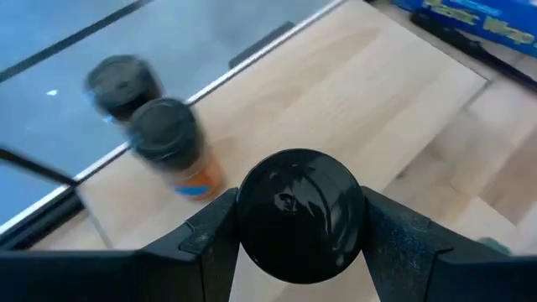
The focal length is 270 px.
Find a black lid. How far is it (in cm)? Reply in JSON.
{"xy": [299, 212], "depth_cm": 8.6}
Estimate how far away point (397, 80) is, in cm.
30.3
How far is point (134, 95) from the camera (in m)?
0.172
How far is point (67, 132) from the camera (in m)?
1.250
